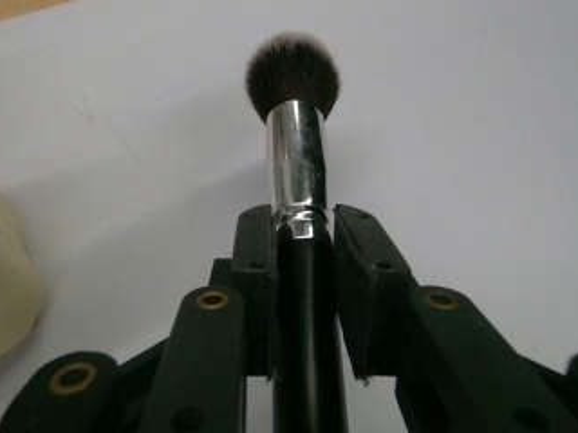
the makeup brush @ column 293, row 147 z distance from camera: 100mm
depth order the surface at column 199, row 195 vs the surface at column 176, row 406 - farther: the surface at column 199, row 195
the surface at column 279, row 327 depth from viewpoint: 83mm
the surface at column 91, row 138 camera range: 195mm
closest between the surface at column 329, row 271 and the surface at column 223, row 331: the surface at column 223, row 331
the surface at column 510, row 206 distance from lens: 205mm
